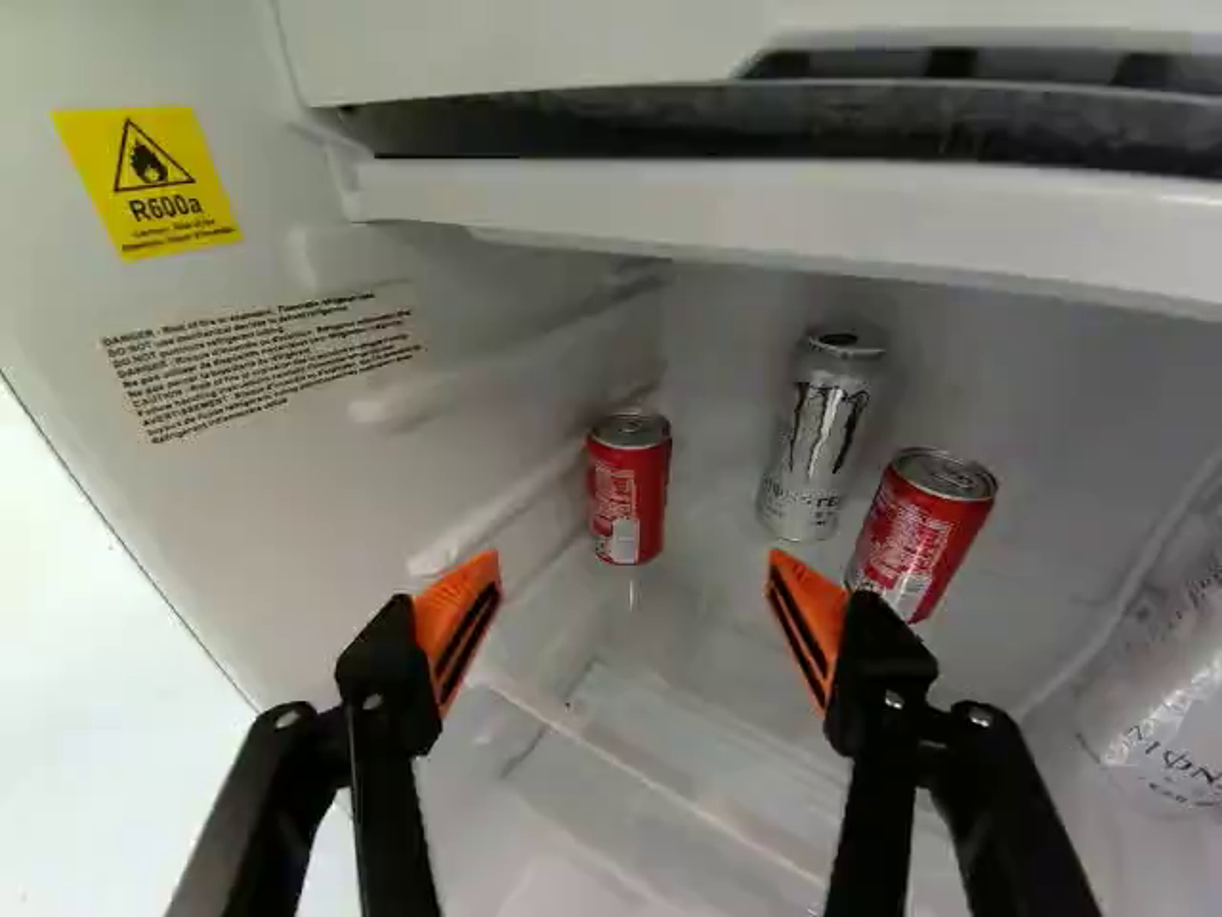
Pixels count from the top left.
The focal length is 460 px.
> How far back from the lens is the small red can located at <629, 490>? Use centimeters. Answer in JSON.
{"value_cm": 29.4}
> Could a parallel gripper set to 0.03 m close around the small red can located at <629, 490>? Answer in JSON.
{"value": false}
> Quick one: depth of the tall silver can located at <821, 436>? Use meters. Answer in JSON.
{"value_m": 0.302}
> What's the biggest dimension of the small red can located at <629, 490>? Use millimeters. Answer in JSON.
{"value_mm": 108}
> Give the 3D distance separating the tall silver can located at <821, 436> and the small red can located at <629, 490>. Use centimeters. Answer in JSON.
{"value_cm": 13.2}
